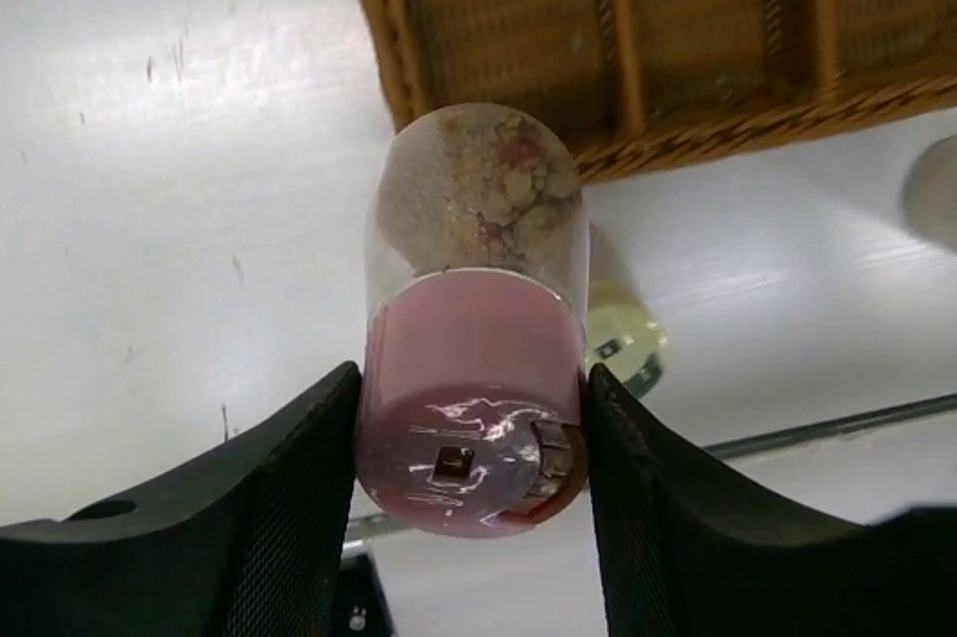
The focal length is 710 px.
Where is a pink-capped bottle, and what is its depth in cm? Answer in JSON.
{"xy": [471, 445], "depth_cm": 12.4}
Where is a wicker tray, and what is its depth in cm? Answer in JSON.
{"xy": [683, 8], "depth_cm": 34.1}
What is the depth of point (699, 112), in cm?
33.7
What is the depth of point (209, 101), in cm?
34.1
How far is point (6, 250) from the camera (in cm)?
35.3
